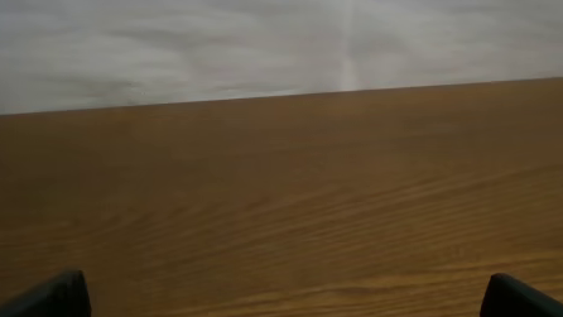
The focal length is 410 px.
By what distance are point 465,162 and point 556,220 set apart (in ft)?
0.384

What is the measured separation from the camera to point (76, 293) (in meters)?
0.096

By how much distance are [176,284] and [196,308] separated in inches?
1.18

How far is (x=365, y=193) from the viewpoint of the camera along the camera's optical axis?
0.434m

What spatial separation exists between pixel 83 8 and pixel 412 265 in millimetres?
511

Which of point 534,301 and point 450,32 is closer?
point 534,301

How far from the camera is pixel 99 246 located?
1.183 ft

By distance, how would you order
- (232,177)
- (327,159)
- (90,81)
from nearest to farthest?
(232,177), (327,159), (90,81)

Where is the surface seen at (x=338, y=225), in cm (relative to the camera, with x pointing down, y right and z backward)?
(6.3, 5.5, -39.0)

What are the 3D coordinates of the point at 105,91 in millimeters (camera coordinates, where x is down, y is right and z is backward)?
(-99, -260, -601)

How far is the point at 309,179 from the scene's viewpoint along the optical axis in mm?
456

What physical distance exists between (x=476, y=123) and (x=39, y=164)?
57.7 cm

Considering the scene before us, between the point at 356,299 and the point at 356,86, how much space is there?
0.436 metres

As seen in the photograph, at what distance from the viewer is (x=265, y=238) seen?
373 mm

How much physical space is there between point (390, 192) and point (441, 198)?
52 millimetres

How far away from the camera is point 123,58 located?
0.582 meters

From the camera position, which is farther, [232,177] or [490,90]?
[490,90]

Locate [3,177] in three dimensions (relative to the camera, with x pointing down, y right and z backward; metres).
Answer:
(0.021, -0.307, -0.449)

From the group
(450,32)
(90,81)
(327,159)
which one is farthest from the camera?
(450,32)

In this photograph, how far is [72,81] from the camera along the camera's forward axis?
58.4cm

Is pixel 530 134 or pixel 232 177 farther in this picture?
pixel 530 134

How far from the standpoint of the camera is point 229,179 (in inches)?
17.86

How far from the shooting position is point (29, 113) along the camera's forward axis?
0.588 meters
